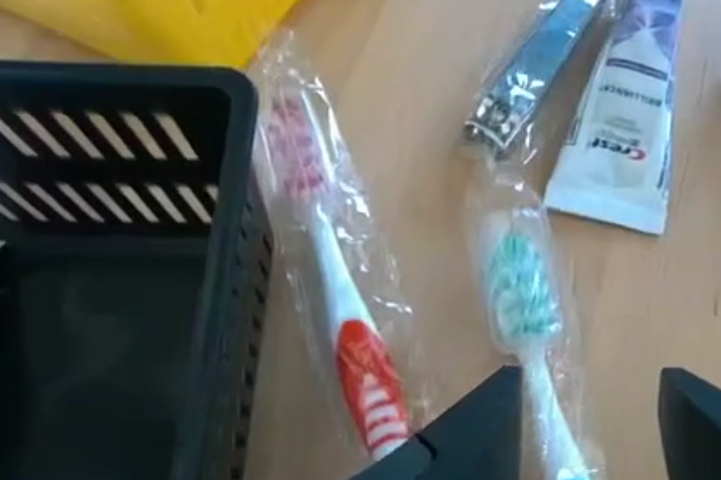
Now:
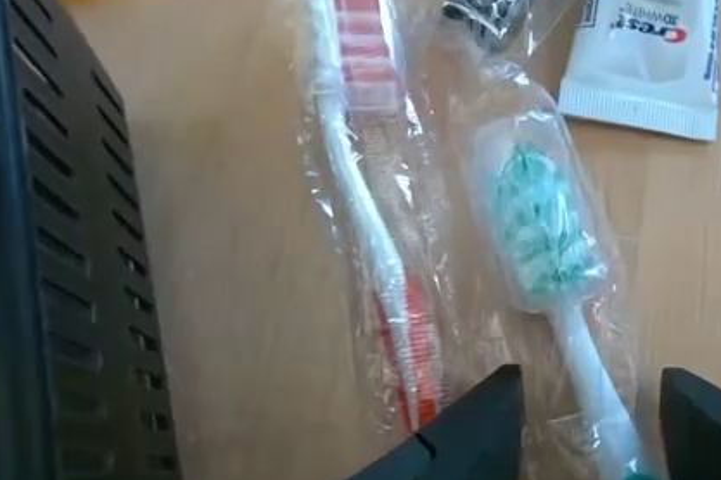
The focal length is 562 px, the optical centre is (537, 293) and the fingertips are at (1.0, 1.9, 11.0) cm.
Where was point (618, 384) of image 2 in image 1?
[566, 414]
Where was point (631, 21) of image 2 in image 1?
[604, 142]
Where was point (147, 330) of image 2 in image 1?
[251, 368]
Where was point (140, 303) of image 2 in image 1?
[251, 352]
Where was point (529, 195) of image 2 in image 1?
[515, 267]
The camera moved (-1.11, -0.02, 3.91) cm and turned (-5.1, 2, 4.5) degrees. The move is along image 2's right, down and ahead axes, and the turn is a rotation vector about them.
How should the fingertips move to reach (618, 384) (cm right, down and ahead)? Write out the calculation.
Match in image 1: (566, 414)
Lens distortion: small
Without the rotation = (566, 414) rotated by (5.1, -2, -4.5) degrees = (553, 361)
Disparity in x = 553 - 618 = -65 px
Pixels from centre = 553 - 537 = 16 px
Depth = (focal length * move right - pixels from centre * move ahead) / disparity = (562 * (-1.11) - 16 * 3.91) / (-65) = (-623.82 - 62.56) / (-65) = -686.38 / (-65) = 10.6 cm
Right of the camera = (x - centre x) * depth / focal length = (618 - 537) * 10.6 / 562 = 1.5 cm
Down from the camera = (y - centre y) * depth / focal length = (384 - 293) * 10.6 / 562 = 1.7 cm
Offset = (right, down, depth) - fingertips = (1.5, 1.7, 10.6) - (1.0, 1.9, 11.0) = (0.5, -0.2, -0.4) cm
Would closing now pinch that exact spot? yes
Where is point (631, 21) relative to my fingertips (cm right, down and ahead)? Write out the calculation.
Match in image 1: (604, 142)
Lens distortion: small
Without the rotation = (604, 142) rotated by (5.1, -2, -4.5) degrees = (571, 83)
Disparity in y = 83 - 21 = 62 px
Pixels from centre = 83 - 293 = -210 px
Depth = (focal length * move down - pixels from centre * move ahead) / disparity = (562 * (-0.02) - (-210) * 3.91) / 62 = (-11.24 - (-821.1)) / 62 = 809.86 / 62 = 13.1 cm
Right of the camera = (x - centre x) * depth / focal length = (631 - 537) * 13.1 / 562 = 2.2 cm
Down from the camera = (y - centre y) * depth / focal length = (21 - 293) * 13.1 / 562 = -6.3 cm
Offset = (right, down, depth) - fingertips = (2.2, -6.3, 13.1) - (1.0, 1.9, 11.0) = (1.2, -8.2, 2.1) cm
Would closing now pinch that exact spot? no
